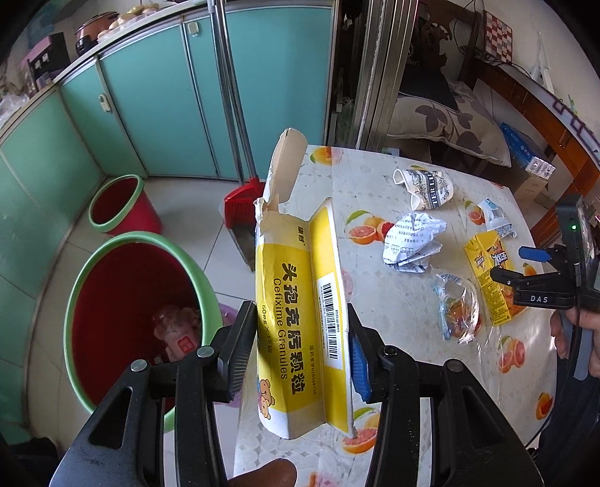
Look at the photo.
Work out how much farther the spot at pixel (138, 224) lies from the camera than the spot at pixel (119, 217) does. Use mm. Number only. -> 97
Can you tell me whether the spot at pixel (196, 104) or the spot at pixel (371, 293) is closer to the camera? -> spot at pixel (371, 293)
Give me the range from the camera to the spot at pixel (327, 399). Use mm. Number only. -> 94
Let me know the depth of the spot at pixel (206, 327). Use mm. Number only. -> 198
Where along the depth axis is the spot at pixel (286, 208), counting from the camera (mm)? Number only. -> 310
How far do you reckon the spot at pixel (119, 217) is from the spot at pixel (206, 327) (mm)? Number only. -> 612
